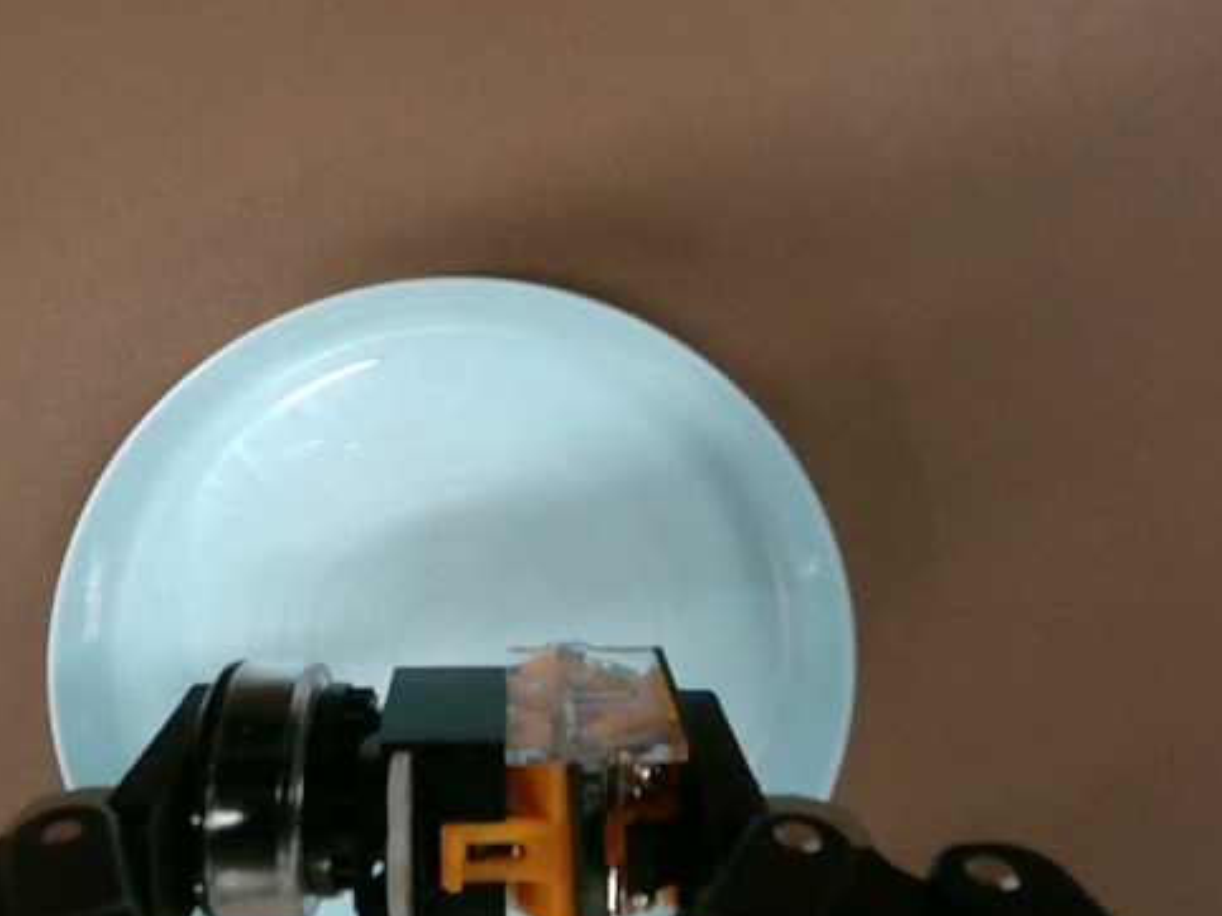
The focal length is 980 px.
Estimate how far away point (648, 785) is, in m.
0.12
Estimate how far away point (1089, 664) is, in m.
0.25
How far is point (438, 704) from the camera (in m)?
0.13
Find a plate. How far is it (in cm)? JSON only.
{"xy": [431, 469], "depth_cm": 23.3}
